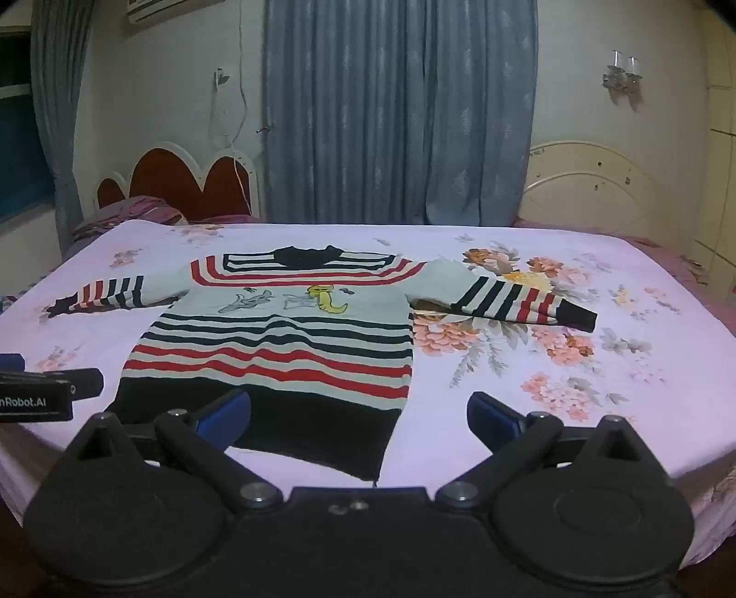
how far away is the point at [381, 199] from the camera in this shot
In centimeters, please. Return JSON. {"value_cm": 191}
how far away is the point at [384, 79] from the camera in this shot
In centimeters, please. Return JSON. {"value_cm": 158}
how far away is the point at [241, 96] from the camera in this shot
In centimeters, please. Return JSON. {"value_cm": 173}
how far away is the point at [192, 207] from the camera in this shot
In centimeters, please. Return JSON. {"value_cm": 202}
how far away is the point at [433, 377] from the camera in this shot
In centimeters, please. Return JSON. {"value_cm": 44}
